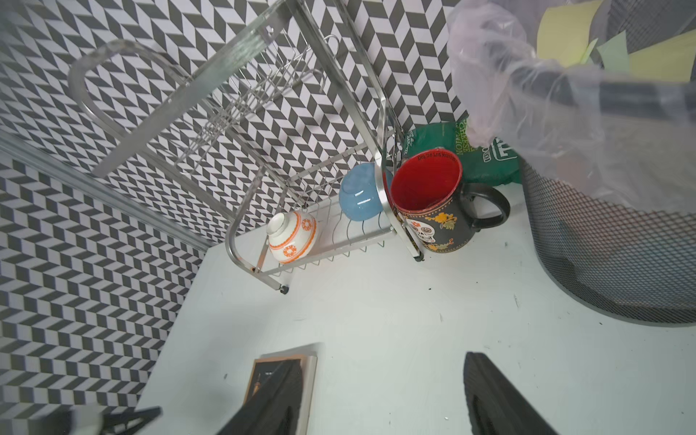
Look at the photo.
Need the left-right offset of the book at (311,376) wrt the fingertips. Give it in mm. No need to be exact.
72 mm left

How far into the scene is the book at (311,376), counting from the camera? Give it in mm. No need to be exact.
380 mm

